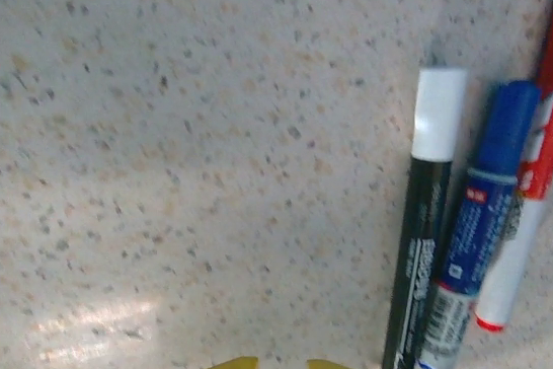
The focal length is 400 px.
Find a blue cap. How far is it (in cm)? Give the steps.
Pixel: (516, 97)
Opposite edges: (494, 172), (522, 80)
Size in pixels = sqrt((522 - 494)^2 + (172 - 80)^2) = 96 px
Real size: about 3.4 cm
Depth = focal length * real size / size in pixels = 400 * 3.4 / 96 = 14.2 cm
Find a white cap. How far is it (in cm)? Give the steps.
Pixel: (442, 86)
Opposite edges: (431, 161), (444, 68)
Size in pixels = sqrt((444 - 431)^2 + (161 - 68)^2) = 94 px
Real size: about 3.1 cm
Depth = focal length * real size / size in pixels = 400 * 3.1 / 94 = 13.2 cm
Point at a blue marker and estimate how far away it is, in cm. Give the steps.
Pixel: (493, 173)
Opposite edges: (457, 220), (500, 232)
Size in pixels = sqrt((500 - 457)^2 + (232 - 220)^2) = 45 px
Real size: about 1.7 cm
Depth = focal length * real size / size in pixels = 400 * 1.7 / 45 = 15.1 cm
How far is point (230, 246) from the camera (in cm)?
14.3
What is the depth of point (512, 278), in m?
0.180
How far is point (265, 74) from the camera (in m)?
0.123
